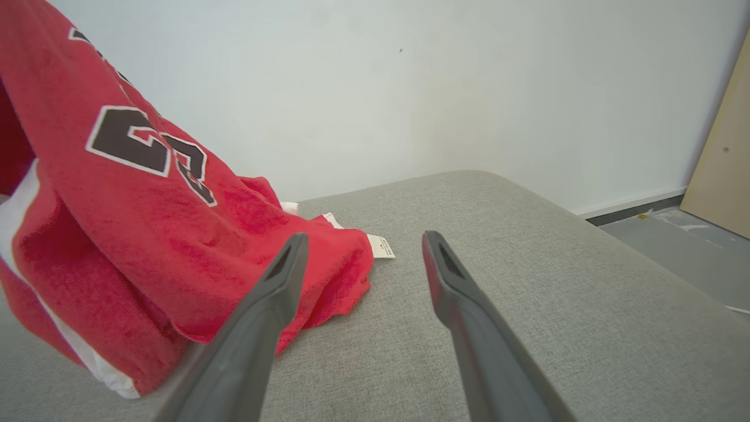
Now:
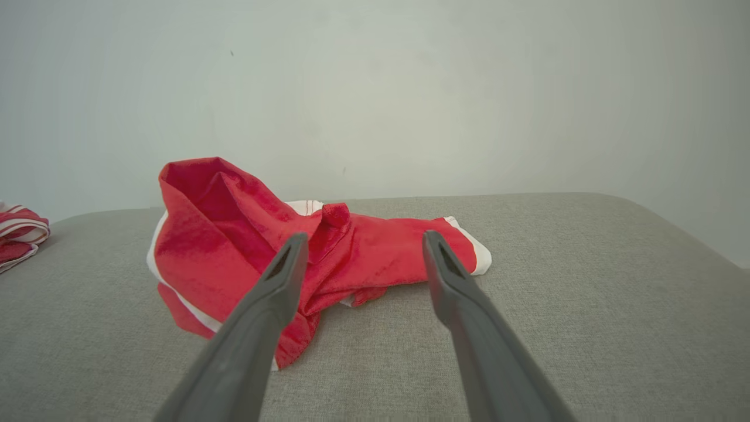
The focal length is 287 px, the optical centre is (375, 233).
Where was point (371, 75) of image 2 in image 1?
[236, 87]
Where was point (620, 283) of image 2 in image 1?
[464, 242]
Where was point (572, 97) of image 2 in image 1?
[427, 90]
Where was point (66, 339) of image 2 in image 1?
out of view
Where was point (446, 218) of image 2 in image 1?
[325, 215]
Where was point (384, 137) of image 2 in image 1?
[264, 147]
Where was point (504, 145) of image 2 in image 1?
[381, 140]
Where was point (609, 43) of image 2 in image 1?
[447, 39]
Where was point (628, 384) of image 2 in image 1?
hidden
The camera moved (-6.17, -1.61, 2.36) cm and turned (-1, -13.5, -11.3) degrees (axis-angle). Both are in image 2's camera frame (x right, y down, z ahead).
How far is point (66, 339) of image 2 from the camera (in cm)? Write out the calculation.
Same point in image 1: out of view, so can't triangulate
Estimated depth ≈ 24.7 cm
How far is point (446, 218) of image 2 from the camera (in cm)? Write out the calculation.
Same point in image 1: (325, 215)
Lens distortion: small
Corrected for the turn = (325, 215) rotated by (1, 13.5, 11.3) degrees = (398, 207)
Shift in x = 398 − 446 = -48 px
Pixels from centre = 398 − 375 = 23 px
Depth = (focal length × move right − pixels from centre × move ahead) ÷ shift = (287 × (-6.17) − 23 × 2.36) ÷ (-48) = (-1770.79 − 54.28) ÷ (-48) = -1825.07 ÷ (-48) = 38.0 cm
